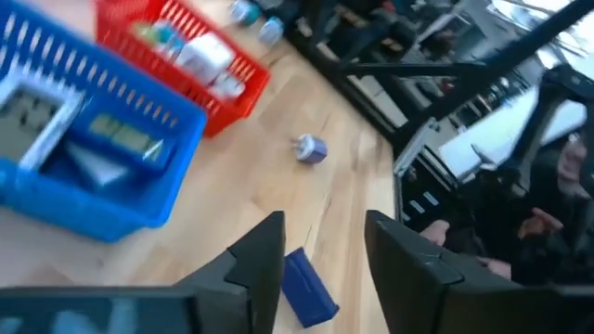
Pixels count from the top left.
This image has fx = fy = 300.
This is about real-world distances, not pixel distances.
Pixel (58, 101) and pixel (175, 20) are 21 centimetres apart.
Pixel (320, 129) and pixel (286, 291) are 30 centimetres apart.
Pixel (251, 258) and pixel (68, 236) are 18 centimetres apart.
In this image, the depth of pixel (291, 153) is roughly 40 centimetres.
